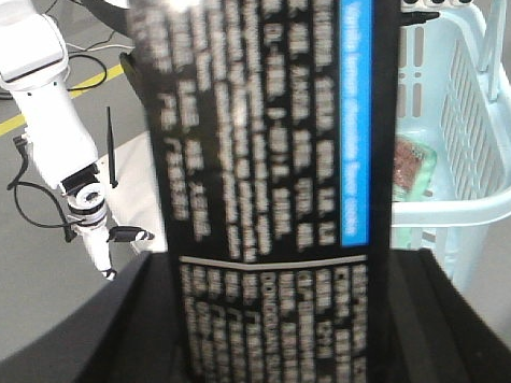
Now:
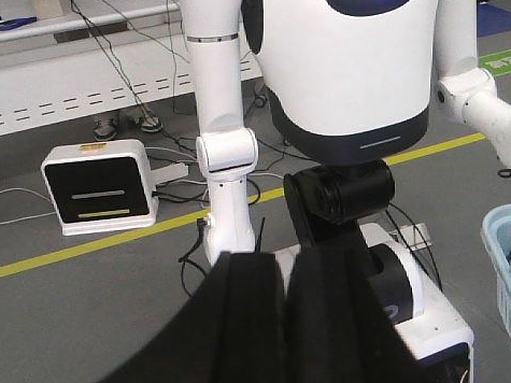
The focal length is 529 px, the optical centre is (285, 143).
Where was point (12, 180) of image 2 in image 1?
out of view
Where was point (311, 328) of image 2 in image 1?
on the gripper
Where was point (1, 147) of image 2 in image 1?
out of view
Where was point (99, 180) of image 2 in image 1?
out of view
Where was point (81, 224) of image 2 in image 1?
out of view
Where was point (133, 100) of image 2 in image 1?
out of view
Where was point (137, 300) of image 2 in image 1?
out of view
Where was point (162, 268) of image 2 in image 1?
[12, 177]
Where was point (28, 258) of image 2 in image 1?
out of view
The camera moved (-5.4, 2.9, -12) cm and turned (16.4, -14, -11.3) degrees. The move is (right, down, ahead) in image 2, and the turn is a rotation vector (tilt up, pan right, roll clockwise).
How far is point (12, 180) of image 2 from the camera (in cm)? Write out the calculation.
In image 1: out of view, so can't triangulate
Estimated depth ≈ 248.9 cm
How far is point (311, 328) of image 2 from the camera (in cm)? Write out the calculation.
In image 1: it moves with the camera, so can't triangulate
Estimated depth ≈ 9.0 cm
